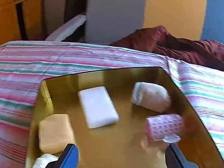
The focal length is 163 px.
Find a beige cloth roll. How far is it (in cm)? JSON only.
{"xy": [151, 96], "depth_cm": 31.2}
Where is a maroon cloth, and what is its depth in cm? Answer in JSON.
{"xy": [188, 48], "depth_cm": 60.4}
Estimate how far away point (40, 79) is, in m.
0.403
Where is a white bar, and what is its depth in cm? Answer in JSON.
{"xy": [98, 107], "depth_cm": 31.1}
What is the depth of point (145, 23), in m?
0.913
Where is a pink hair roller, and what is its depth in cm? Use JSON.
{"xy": [164, 128], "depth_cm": 26.5}
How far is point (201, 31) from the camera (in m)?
0.874
